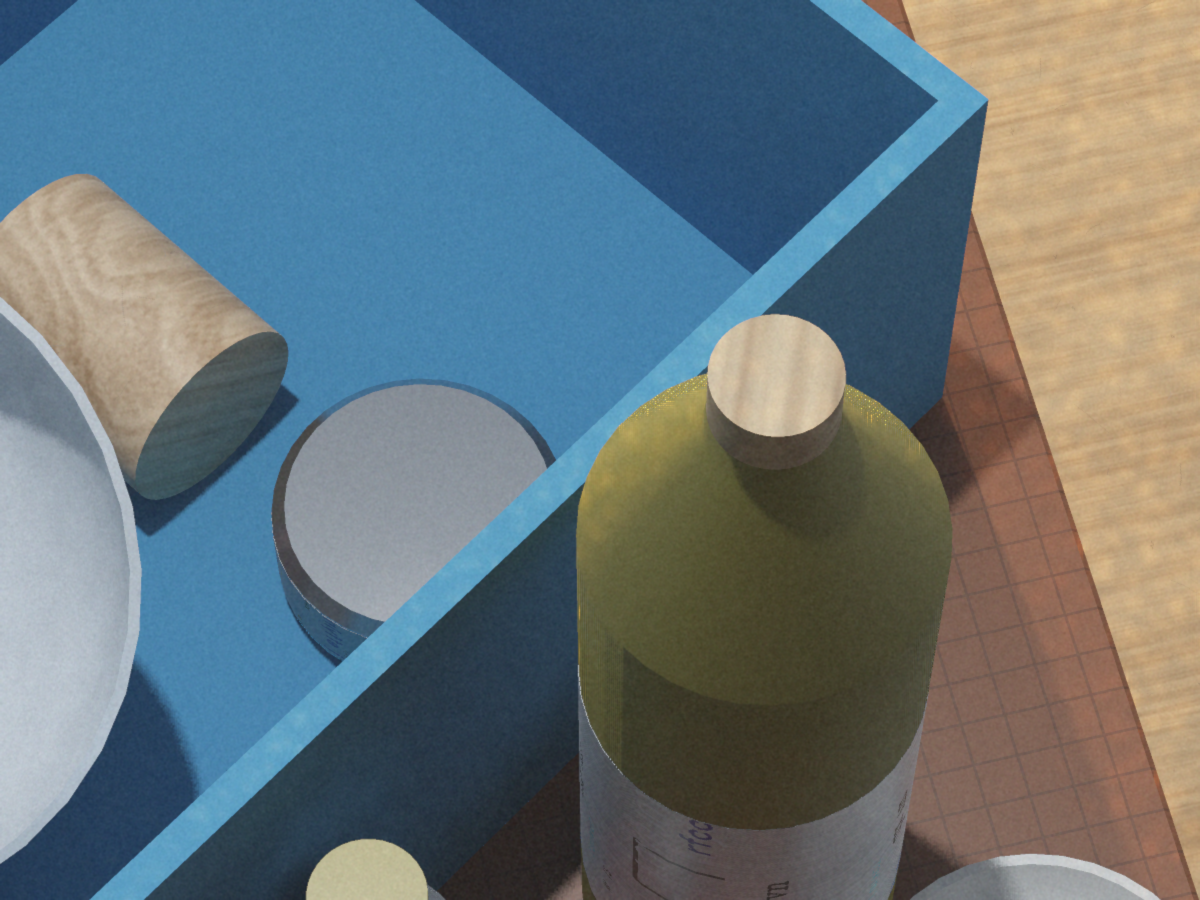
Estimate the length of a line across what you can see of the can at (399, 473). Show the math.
Real size ≈ 8.2 cm
Edge pixels: (282, 584), (486, 392)
Size in pixels = √((486 − 282)² + (584 − 392)²) = 280 px
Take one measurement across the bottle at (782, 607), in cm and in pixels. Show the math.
Real size ≈ 8.7 cm
Edge pixels: (577, 607), (942, 607)
Size in pixels = 942 − 577 = 365 px
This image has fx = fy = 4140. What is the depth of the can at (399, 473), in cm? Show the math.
Depth = focal length × real size / size in pixels = 4140 × 8.2 / 280 = 121.2 cm
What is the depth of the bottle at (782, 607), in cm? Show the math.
Depth = focal length × real size / size in pixels = 4140 × 8.7 / 365 = 98.7 cm
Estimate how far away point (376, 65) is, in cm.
129.7
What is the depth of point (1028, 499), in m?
1.23
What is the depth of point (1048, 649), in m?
1.21
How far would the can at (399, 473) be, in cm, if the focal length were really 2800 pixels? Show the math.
Depth = focal length × real size / size in pixels = 2800 × 8.2 / 280 = 82.0 cm
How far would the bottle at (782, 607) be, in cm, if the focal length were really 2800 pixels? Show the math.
Depth = focal length × real size / size in pixels = 2800 × 8.7 / 365 = 66.7 cm
